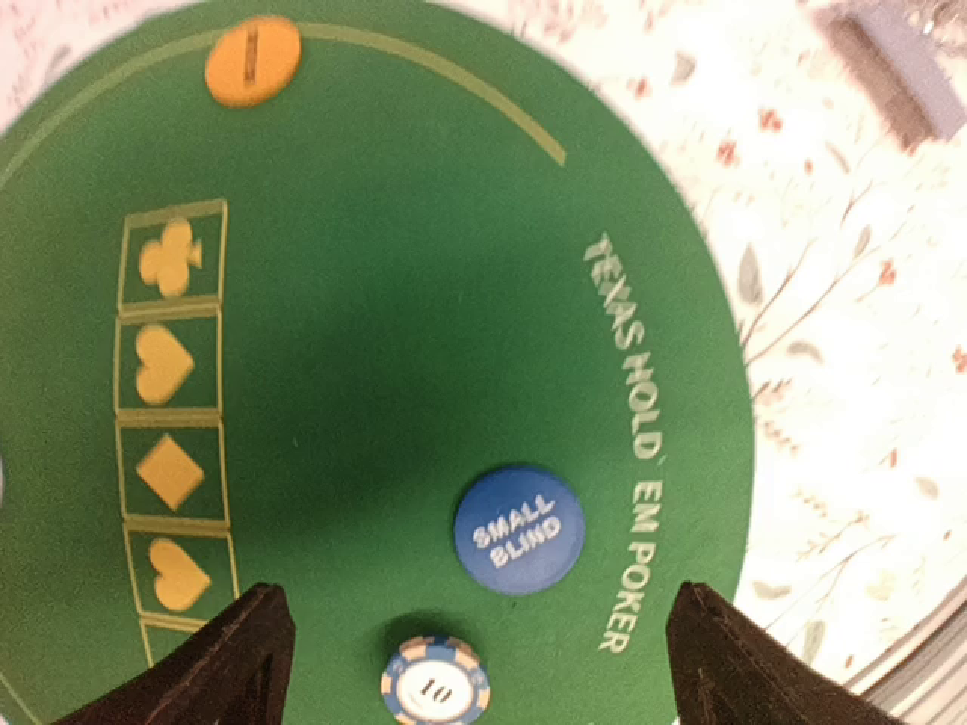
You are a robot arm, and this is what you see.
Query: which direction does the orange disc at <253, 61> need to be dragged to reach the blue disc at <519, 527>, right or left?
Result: right
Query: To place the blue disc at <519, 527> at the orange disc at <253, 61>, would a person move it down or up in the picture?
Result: up
